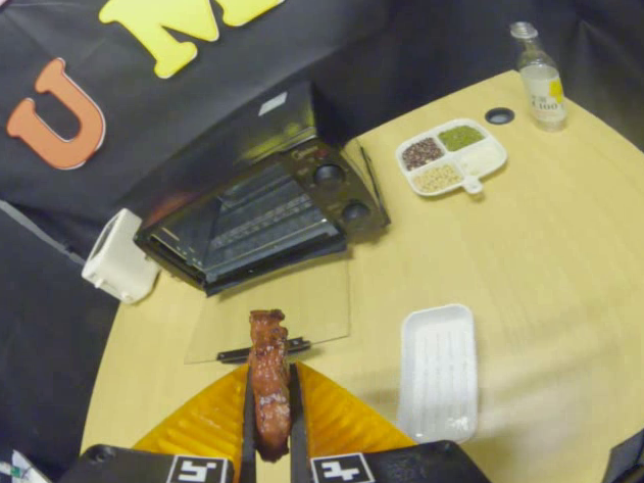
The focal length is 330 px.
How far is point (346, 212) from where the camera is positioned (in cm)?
41.9

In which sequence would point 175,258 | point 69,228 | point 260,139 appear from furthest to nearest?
1. point 69,228
2. point 175,258
3. point 260,139

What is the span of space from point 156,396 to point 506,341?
539mm

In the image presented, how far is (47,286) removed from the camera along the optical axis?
2.253 ft

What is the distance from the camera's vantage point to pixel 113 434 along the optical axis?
42.0 centimetres

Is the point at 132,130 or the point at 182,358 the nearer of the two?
the point at 182,358

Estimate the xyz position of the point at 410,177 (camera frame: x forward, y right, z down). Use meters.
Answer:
(0.514, 0.147, -0.118)

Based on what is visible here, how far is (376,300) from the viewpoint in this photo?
1.352 ft

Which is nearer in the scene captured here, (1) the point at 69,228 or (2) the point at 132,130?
(2) the point at 132,130

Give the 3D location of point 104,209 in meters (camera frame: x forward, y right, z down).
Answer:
(0.811, -0.633, -0.107)

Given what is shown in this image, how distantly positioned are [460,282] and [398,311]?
86 millimetres

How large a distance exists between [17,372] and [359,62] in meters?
1.19

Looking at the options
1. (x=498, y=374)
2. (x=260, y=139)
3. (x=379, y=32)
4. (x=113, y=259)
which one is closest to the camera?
(x=498, y=374)

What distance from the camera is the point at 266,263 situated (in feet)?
1.69

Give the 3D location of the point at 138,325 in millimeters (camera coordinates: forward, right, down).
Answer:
(650, -416, 226)

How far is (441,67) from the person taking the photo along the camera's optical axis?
0.63 meters

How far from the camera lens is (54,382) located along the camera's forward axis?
559 millimetres

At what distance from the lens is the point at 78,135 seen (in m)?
0.64

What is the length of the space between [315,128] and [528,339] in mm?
353

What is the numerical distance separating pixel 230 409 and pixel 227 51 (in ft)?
2.46

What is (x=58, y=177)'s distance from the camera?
0.70 m

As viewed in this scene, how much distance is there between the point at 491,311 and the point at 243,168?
345 mm

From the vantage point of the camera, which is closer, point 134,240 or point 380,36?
point 134,240
